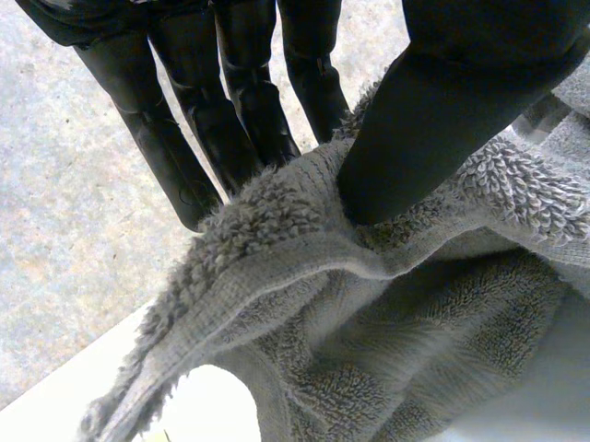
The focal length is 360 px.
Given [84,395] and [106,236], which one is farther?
[106,236]

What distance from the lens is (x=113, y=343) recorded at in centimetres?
55.2

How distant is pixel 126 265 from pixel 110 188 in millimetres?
135

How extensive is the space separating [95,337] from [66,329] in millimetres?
46

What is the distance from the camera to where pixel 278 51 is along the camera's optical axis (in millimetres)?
714

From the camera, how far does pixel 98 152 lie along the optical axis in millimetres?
590

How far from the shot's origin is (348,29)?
782 mm

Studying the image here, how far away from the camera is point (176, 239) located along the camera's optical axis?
657mm

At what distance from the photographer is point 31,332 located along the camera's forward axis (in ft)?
1.867

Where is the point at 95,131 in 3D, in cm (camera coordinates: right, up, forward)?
(-32.7, 15.2, 58.6)

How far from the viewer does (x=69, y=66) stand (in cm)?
56.3

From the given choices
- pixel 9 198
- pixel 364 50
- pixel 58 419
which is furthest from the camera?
pixel 364 50

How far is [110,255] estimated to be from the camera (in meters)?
0.610

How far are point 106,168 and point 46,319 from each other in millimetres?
263

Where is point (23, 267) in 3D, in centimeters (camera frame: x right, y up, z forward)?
(-42.3, -6.8, 55.7)

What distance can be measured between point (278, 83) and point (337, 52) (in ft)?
0.533

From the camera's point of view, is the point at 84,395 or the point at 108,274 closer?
the point at 84,395

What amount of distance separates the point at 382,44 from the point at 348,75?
12.5 centimetres

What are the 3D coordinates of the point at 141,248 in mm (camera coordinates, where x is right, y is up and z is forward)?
(-270, -42, 632)

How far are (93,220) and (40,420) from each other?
0.291 metres

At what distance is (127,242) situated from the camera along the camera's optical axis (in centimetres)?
62.1

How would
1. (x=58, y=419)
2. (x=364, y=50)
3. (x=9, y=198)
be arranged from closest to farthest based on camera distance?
(x=58, y=419) < (x=9, y=198) < (x=364, y=50)

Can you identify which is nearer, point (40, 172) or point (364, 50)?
point (40, 172)
